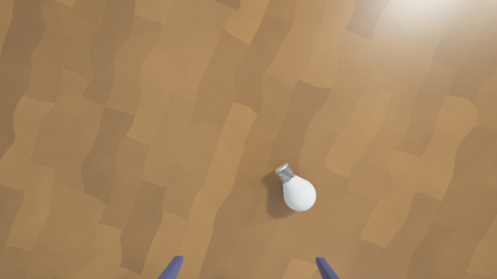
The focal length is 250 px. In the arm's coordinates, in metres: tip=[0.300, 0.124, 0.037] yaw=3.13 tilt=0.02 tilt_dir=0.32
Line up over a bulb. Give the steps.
Bulb: at (296, 189)
Going straight down, the gripper lands at: (251, 211)
Gap right in the image ≈ 0.035 m
Gap up in the image ≈ 0.026 m
Image right, in the arm's axes = (cos(yaw), sin(yaw)) = (cos(3.13), sin(3.13)) = (-1.000, 0.012)
Image up, in the arm's axes = (-sin(yaw), cos(yaw)) = (-0.012, -1.000)
Move = gap right · image right + gap up · image up = 0.035 · (-1.000, 0.012) + 0.026 · (-0.012, -1.000) = (-0.035, -0.026) m
Target = tip + move = (0.300, 0.124) + (-0.035, -0.026) = (0.265, 0.098) m
Length of the move = √((-0.035)² + (-0.026)²) = 0.044 m
Lined up already (within 0.02 m)? 0.044 ≥ 0.02, so no
